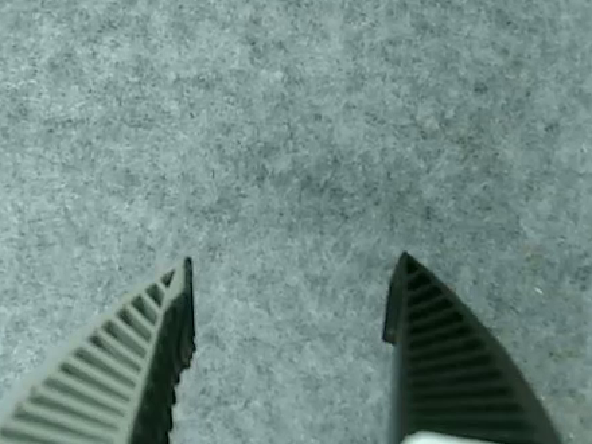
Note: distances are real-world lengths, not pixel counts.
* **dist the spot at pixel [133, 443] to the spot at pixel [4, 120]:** 12.5 centimeters
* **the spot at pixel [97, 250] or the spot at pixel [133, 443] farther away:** the spot at pixel [97, 250]
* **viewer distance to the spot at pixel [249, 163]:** 18.7 centimeters
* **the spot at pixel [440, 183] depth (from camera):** 19.8 centimeters
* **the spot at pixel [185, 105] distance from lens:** 18.2 centimeters
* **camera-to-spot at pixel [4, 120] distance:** 17.4 centimeters
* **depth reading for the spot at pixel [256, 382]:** 19.3 centimeters
